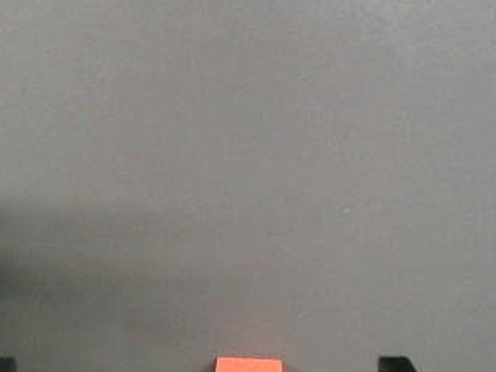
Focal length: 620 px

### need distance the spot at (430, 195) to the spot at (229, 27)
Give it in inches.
The 3D distance between the spot at (430, 195) and the spot at (229, 27) comes to 9.1 inches.

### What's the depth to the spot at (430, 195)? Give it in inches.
From the lens, the spot at (430, 195) is about 21.7 inches away.

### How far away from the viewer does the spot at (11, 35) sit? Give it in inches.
The distance from the camera to the spot at (11, 35) is 20.6 inches.

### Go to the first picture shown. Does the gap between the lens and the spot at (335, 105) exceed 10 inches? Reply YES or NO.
YES.

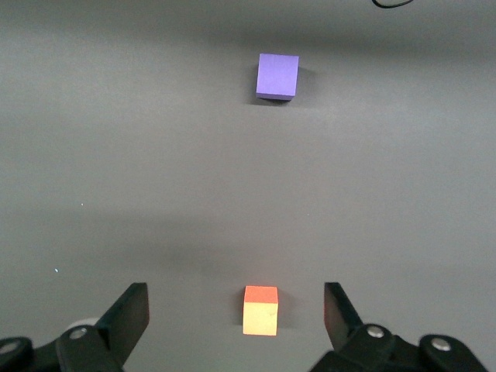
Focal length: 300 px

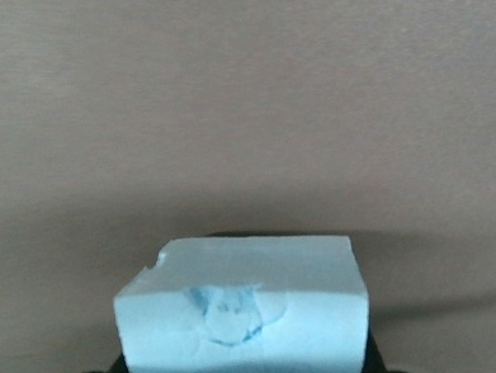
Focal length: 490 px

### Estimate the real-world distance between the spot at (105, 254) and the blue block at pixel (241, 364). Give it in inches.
The straight-line distance between the spot at (105, 254) and the blue block at pixel (241, 364) is 3.8 inches.

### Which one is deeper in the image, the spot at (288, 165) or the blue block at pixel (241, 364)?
Between the blue block at pixel (241, 364) and the spot at (288, 165), the greater distance from the camera belongs to the spot at (288, 165).

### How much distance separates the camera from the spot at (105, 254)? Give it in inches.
From where the picture was taken, the spot at (105, 254) is about 7.6 inches away.

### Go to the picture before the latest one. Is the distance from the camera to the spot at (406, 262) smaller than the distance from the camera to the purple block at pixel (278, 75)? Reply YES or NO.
NO.

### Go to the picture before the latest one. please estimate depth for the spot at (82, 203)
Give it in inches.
The range from the camera to the spot at (82, 203) is 22.5 inches.

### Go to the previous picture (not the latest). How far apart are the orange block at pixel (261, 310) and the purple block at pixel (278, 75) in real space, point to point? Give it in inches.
A straight line from the orange block at pixel (261, 310) to the purple block at pixel (278, 75) would be 15.6 inches long.

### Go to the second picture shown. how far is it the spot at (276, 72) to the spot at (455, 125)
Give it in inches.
The spot at (276, 72) and the spot at (455, 125) are 13.1 inches apart.

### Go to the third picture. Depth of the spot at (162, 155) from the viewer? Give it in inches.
The distance between the lens and the spot at (162, 155) is 7.2 inches.

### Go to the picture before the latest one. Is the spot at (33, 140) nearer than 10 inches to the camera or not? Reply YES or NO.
NO.

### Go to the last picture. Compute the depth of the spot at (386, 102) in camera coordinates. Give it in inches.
Looking through the camera, the spot at (386, 102) is about 6.6 inches away.

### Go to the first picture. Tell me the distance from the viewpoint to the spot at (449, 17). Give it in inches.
The spot at (449, 17) sits 20.4 inches from the camera.

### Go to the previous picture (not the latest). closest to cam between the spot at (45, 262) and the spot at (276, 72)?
Weighing the spot at (45, 262) against the spot at (276, 72) for camera distance, the nearer is the spot at (276, 72).

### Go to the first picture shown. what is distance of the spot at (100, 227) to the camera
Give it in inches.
From the lens, the spot at (100, 227) is about 22.0 inches away.

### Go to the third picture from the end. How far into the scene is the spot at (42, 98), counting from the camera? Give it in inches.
The estimated depth of the spot at (42, 98) from the camera is 21.1 inches.

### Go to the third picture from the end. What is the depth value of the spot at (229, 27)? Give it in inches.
From the lens, the spot at (229, 27) is about 20.5 inches away.

